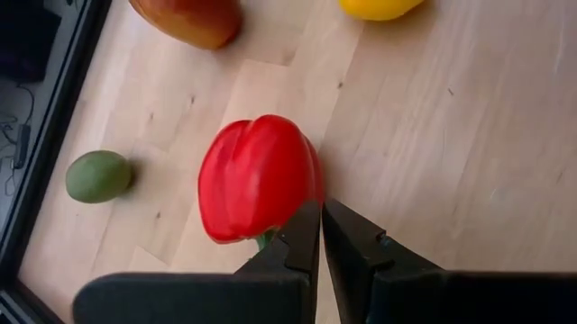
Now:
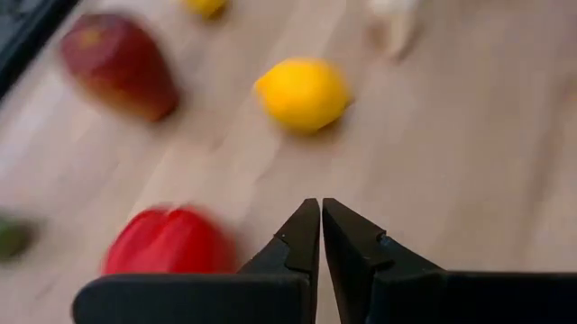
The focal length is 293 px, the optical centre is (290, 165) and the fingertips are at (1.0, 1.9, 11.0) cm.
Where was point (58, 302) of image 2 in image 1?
[169, 225]
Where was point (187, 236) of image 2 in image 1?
[274, 142]
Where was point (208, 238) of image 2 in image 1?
[295, 142]
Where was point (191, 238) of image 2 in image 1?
[278, 144]
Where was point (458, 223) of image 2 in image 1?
out of view
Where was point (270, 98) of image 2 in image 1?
out of view
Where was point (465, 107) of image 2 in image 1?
out of view
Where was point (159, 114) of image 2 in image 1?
[225, 39]
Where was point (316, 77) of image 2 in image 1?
out of view
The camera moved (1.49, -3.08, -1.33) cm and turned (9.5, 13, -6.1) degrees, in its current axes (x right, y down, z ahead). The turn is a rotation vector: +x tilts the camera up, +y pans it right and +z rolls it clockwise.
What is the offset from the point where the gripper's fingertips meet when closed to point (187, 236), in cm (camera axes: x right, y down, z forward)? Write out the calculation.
In image 1: (274, 142)
Lens distortion: small
With the camera's turn undone = (274, 142) rotated by (-9.5, -13, 6.1) degrees = (205, 186)
Parallax in y = 186 - 236 = -50 px
Pixels from centre = 186 - 165 = 21 px
Depth = (focal length · move down - pixels from centre · move ahead) / parallax = (293 · (-3.08) - 21 · (-1.33)) / (-50) = (-902.44 - (-27.93)) / (-50) = -874.51 / (-50) = 17.5 cm
Right of the camera = (x - centre x) · depth / focal length = (187 - 290) · 17.5 / 293 = -6.2 cm
Down from the camera = (y - centre y) · depth / focal length = (236 - 165) · 17.5 / 293 = 4.2 cm
Offset = (right, down, depth) - fingertips = (-6.2, 4.2, 17.5) - (1.0, 1.9, 11.0) = (-7.2, 2.3, 6.5) cm
Would the fingertips close on that exact spot? no
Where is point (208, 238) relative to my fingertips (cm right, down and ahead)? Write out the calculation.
In image 1: (295, 142)
Lens distortion: small
With the camera's turn undone = (295, 142) rotated by (-9.5, -13, 6.1) degrees = (227, 188)
Parallax in y = 188 - 238 = -50 px
Pixels from centre = 188 - 165 = 23 px
Depth = (focal length · move down - pixels from centre · move ahead) / parallax = (293 · (-3.08) - 23 · (-1.33)) / (-50) = (-902.44 - (-30.59)) / (-50) = -871.85 / (-50) = 17.4 cm
Right of the camera = (x - centre x) · depth / focal length = (208 - 290) · 17.4 / 293 = -4.9 cm
Down from the camera = (y - centre y) · depth / focal length = (238 - 165) · 17.4 / 293 = 4.3 cm
Offset = (right, down, depth) - fingertips = (-4.9, 4.3, 17.4) - (1.0, 1.9, 11.0) = (-5.9, 2.4, 6.4) cm
Would the fingertips close on that exact spot? no
